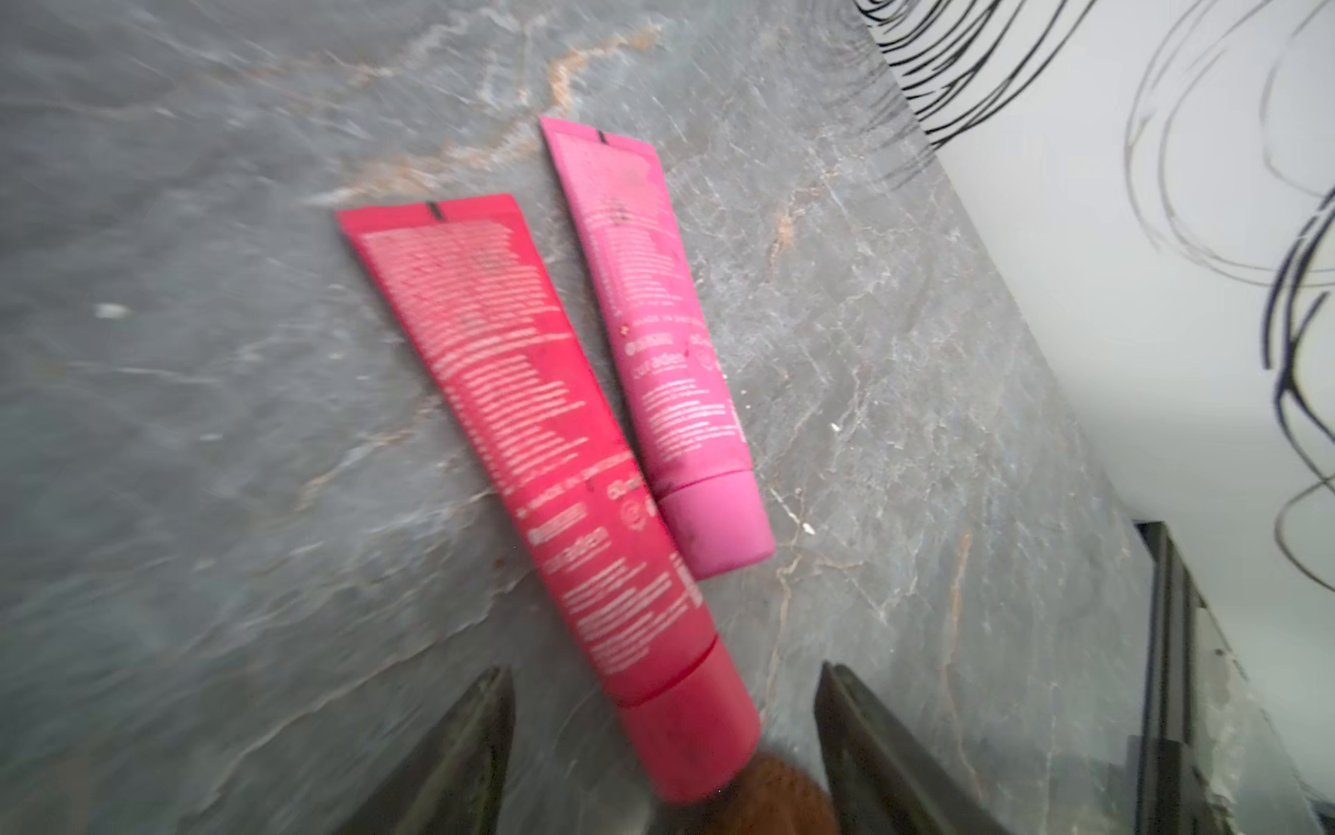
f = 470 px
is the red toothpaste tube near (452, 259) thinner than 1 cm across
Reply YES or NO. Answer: NO.
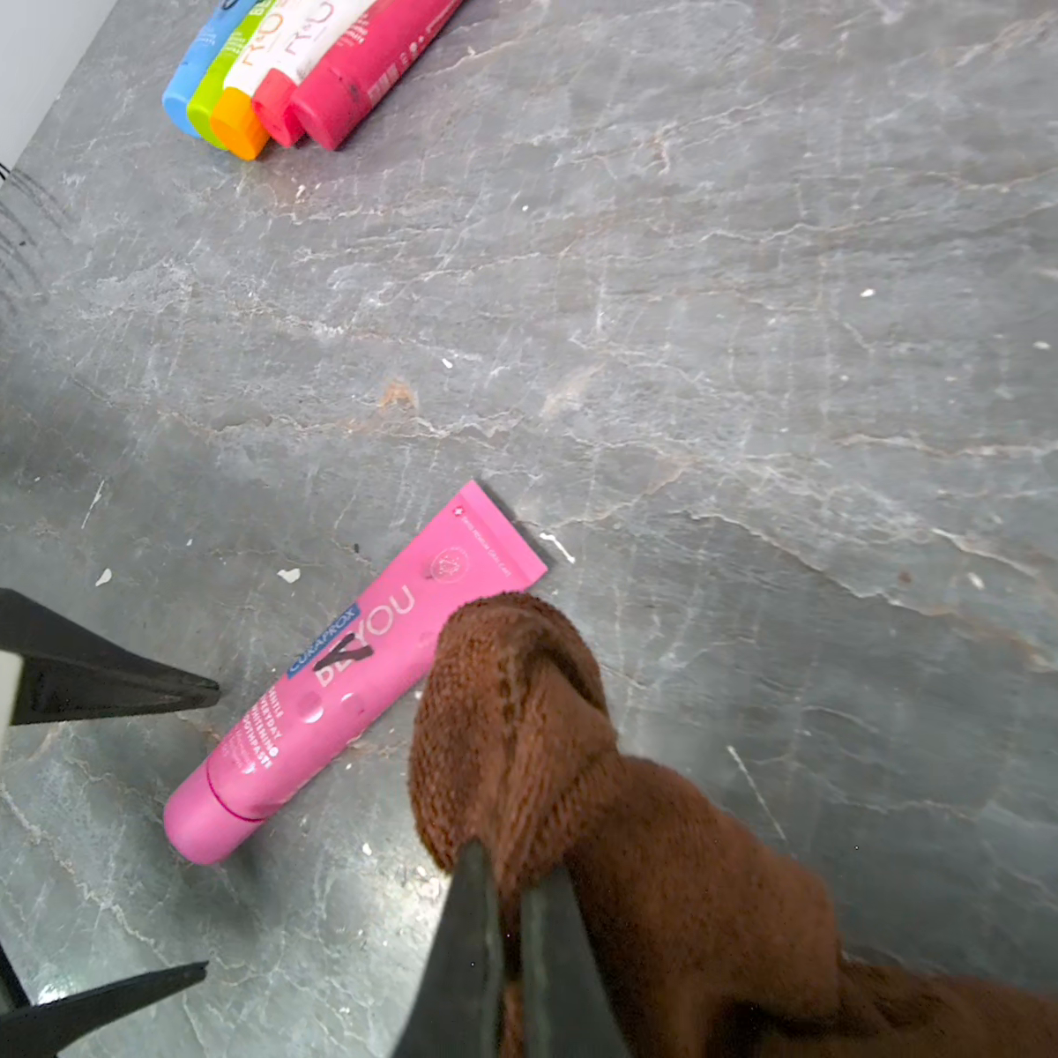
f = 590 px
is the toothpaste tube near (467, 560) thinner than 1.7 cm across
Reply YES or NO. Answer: NO.
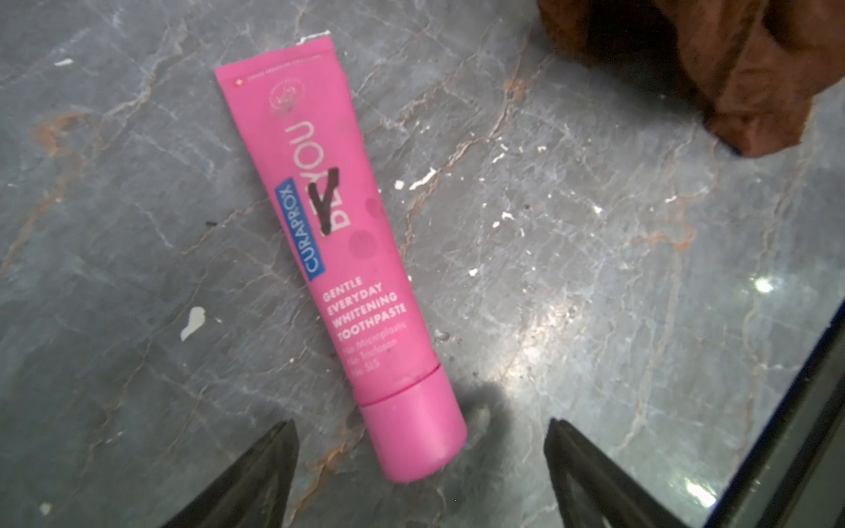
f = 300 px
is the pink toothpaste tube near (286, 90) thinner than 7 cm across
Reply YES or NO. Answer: YES.
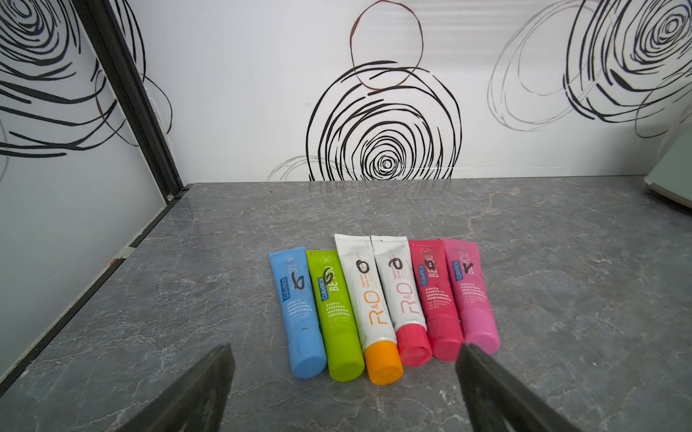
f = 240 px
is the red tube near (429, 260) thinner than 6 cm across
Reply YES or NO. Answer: YES.
